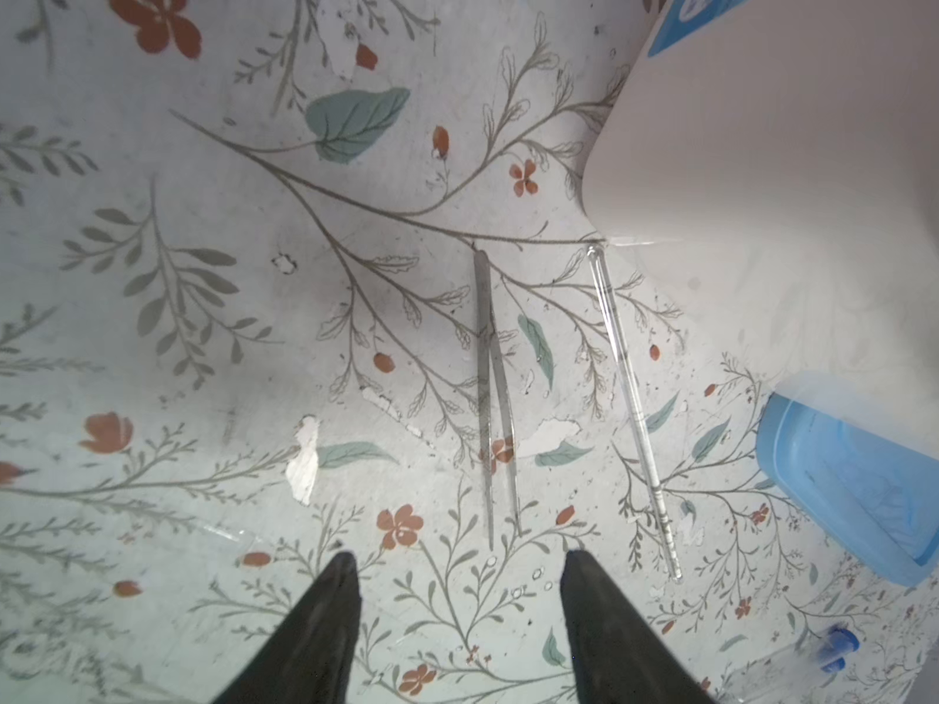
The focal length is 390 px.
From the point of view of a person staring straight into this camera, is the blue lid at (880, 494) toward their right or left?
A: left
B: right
A
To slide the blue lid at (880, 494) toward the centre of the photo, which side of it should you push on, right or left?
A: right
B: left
A
